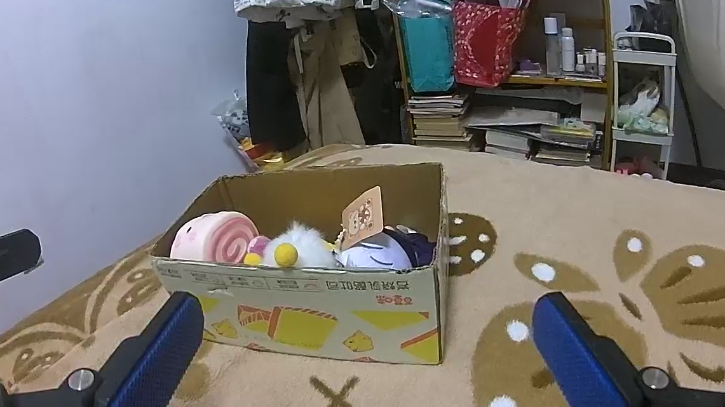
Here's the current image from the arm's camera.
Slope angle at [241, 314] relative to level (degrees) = 85
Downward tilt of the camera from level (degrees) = 28
